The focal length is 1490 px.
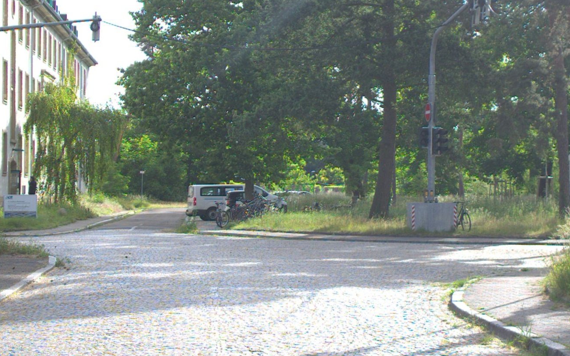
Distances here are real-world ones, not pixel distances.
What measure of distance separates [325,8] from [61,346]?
129ft

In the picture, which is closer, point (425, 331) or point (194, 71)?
point (425, 331)

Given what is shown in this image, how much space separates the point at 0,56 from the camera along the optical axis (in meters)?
67.0

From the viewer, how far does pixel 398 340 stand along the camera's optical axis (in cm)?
1566

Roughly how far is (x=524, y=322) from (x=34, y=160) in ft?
210

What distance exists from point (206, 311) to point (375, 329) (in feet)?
9.14

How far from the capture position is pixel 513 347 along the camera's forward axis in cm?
1542

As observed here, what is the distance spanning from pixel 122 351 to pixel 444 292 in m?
10.4

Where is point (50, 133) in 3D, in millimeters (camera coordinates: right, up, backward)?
(-12577, 2382, -79271)

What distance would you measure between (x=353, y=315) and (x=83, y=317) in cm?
336

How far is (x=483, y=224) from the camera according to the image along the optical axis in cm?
5370

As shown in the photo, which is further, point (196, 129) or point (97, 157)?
point (97, 157)

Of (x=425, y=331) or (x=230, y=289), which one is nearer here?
(x=425, y=331)

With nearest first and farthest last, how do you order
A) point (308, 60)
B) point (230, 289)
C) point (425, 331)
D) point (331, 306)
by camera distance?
1. point (425, 331)
2. point (331, 306)
3. point (230, 289)
4. point (308, 60)

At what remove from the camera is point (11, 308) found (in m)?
20.5

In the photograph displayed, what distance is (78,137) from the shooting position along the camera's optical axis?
77.6 metres

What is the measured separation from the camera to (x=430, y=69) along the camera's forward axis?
174 feet

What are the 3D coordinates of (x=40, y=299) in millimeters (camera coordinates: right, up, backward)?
(-3617, -1777, -21830)

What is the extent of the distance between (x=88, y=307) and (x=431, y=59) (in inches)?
1274

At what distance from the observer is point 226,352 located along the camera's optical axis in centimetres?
1403

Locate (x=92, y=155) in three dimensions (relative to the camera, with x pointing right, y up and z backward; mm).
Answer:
(-10051, 1156, -77219)

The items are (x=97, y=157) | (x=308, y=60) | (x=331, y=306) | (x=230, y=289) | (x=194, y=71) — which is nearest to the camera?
(x=331, y=306)

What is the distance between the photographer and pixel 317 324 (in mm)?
17302
